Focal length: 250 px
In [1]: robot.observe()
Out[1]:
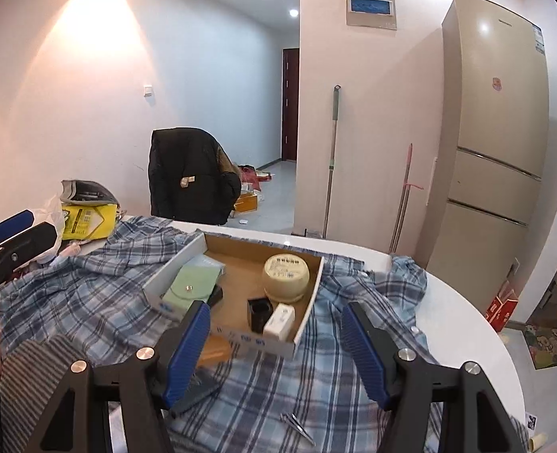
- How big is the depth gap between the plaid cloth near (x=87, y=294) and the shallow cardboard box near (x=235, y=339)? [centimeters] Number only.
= 5.5
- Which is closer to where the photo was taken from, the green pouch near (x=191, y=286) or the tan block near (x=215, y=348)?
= tan block
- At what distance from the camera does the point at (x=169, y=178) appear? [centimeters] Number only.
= 150.4
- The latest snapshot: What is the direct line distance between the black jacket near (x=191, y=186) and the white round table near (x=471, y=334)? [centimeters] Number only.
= 155.9
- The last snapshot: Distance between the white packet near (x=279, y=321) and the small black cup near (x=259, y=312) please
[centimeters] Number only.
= 3.0
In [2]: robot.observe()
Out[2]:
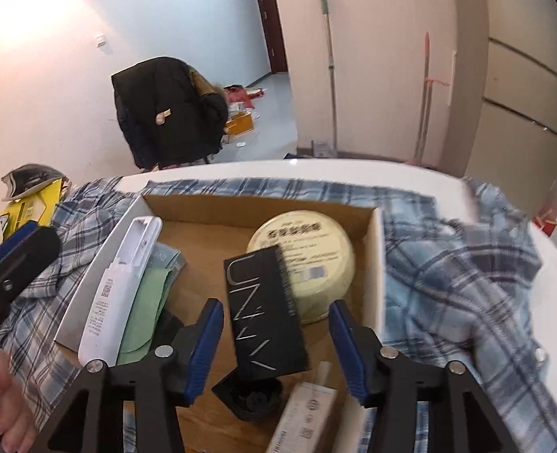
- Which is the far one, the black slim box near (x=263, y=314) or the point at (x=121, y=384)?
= black slim box near (x=263, y=314)
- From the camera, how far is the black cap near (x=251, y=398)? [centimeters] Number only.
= 10.3
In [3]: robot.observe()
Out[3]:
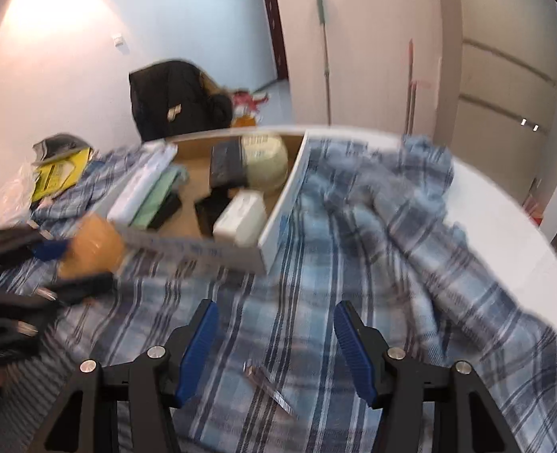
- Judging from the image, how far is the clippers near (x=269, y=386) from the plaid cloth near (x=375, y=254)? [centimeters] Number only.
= 13.0
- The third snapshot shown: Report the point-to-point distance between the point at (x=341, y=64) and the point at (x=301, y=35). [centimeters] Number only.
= 30.3
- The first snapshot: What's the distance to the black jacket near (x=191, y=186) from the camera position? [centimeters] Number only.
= 149.6
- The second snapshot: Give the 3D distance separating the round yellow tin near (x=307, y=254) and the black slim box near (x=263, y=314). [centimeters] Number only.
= 5.1
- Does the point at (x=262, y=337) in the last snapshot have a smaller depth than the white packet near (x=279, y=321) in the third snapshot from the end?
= Yes.
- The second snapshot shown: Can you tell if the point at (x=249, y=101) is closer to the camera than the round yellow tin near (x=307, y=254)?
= No.
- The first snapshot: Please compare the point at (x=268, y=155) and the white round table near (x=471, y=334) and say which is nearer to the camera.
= white round table near (x=471, y=334)
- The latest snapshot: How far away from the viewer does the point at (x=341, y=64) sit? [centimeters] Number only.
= 119.8
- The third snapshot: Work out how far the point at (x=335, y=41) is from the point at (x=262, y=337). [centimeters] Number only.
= 153.7
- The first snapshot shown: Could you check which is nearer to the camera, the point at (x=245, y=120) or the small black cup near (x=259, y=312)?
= small black cup near (x=259, y=312)
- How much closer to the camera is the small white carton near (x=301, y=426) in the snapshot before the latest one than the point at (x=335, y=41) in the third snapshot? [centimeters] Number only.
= 102.1
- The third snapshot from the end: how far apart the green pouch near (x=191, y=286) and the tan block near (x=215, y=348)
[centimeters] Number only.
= 12.5
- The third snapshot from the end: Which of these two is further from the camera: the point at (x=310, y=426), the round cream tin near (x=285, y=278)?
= round cream tin near (x=285, y=278)
